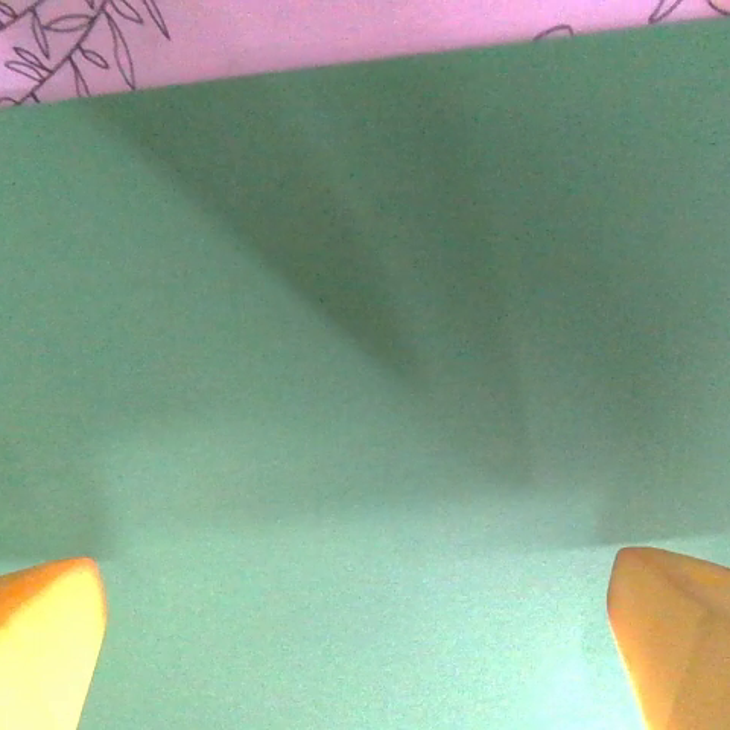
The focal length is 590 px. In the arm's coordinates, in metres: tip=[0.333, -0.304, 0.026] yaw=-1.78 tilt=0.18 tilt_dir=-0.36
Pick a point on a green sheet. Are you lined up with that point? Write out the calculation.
Green sheet: at (309, 382)
Spot straight below the gripper: (352, 551)
Gap right in the image ≈ -0.006 m
Gap up in the image ≈ 0.030 m
Image right, in the arm's axes = (cos(yaw), sin(yaw)) = (cos(-1.78), sin(-1.78)) = (-0.208, -0.978)
Image up, in the arm's axes = (-sin(yaw), cos(yaw)) = (0.978, -0.208)
Move = gap right × image right + gap up × image up = -0.006 × (-0.208, -0.978) + 0.030 × (0.978, -0.208) = (0.031, 0.000) m
Target = tip + move = (0.333, -0.304) + (0.031, 0.000) = (0.364, -0.304) m
Length of the move = √(0.031² + 0.000²) = 0.031 m
Lined up (within 0.02 m)? 0.031 ≥ 0.02, so no
